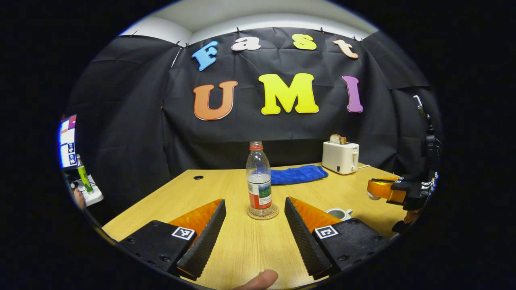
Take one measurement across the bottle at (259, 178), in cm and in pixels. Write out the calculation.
Actual size ≈ 5.2 cm
Opposite edges: (247, 179), (270, 178)
Size in the image = √((270 - 247)² + (179 - 178)²) = 23 px
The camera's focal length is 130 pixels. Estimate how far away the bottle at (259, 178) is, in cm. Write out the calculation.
Depth = focal length · actual size / size in the image = 130 · 5.2 / 23 = 29.4 cm
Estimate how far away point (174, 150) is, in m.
0.728
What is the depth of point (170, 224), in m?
0.072
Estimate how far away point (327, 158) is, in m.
0.606
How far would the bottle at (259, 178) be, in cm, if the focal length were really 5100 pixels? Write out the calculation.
Depth = focal length · actual size / size in the image = 5100 · 5.2 / 23 = 1153.0 cm
